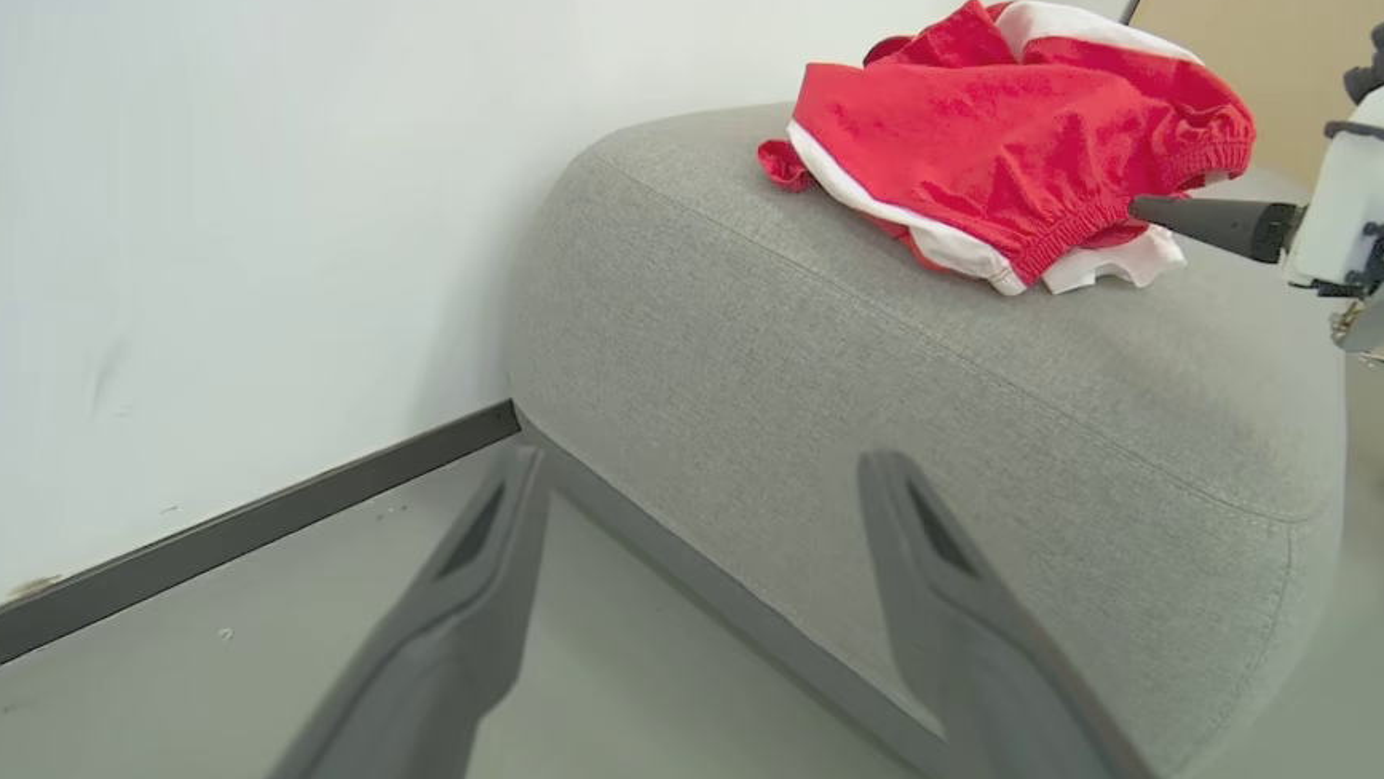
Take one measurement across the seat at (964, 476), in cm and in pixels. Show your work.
True size ≈ 54.3 cm
Opposite edges: (506, 319), (1327, 601)
Apparent size = √((1327 - 506)² + (601 - 319)²) = 868 px
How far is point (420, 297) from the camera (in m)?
0.59
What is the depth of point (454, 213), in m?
0.57
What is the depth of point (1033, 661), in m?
0.07
